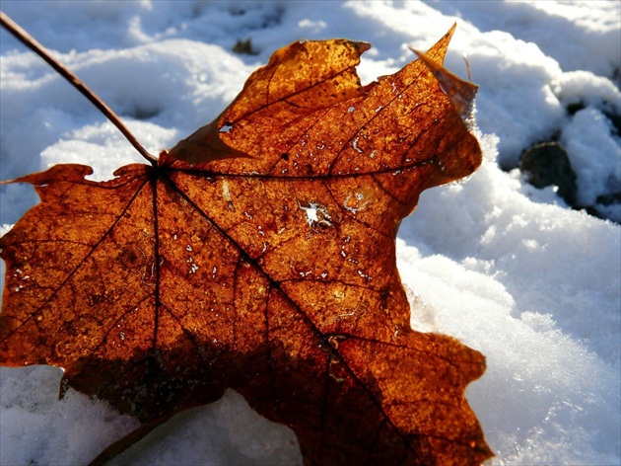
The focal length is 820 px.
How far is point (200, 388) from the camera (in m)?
0.166
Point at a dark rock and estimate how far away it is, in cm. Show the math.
Pixel: (550, 169)
Endpoints: (529, 148), (575, 194)
Apparent size = sqrt((575 - 529)**2 + (194 - 148)**2) = 65 px
Real size ~ 2.3 cm
Distance from the camera = focal length * real size / apparent size = 820 * 2.3 / 65 = 29.0 cm
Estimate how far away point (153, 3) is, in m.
0.376
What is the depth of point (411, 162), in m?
0.162
